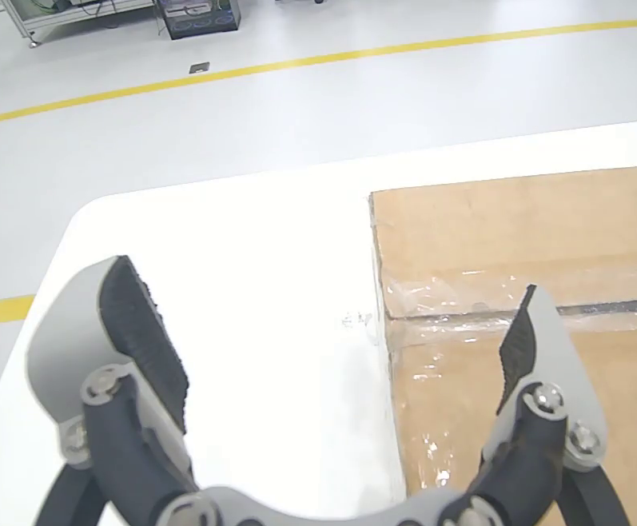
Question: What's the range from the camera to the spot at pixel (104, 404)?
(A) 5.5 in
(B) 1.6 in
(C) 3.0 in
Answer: (C)

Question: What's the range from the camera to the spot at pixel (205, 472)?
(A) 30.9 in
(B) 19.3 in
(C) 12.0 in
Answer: (C)

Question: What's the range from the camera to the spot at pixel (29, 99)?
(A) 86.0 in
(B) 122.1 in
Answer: (A)

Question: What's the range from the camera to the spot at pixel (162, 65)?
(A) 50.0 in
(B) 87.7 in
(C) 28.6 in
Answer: (B)

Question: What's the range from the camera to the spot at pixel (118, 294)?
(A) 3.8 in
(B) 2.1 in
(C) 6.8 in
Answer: (A)

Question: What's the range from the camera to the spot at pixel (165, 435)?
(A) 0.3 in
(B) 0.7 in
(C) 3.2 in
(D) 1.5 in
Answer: (C)

